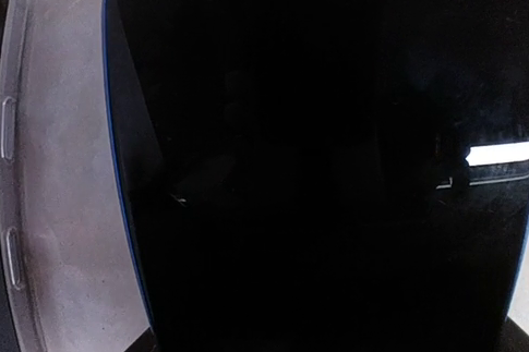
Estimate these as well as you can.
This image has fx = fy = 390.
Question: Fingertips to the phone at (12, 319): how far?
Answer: Roughly 4.0 in

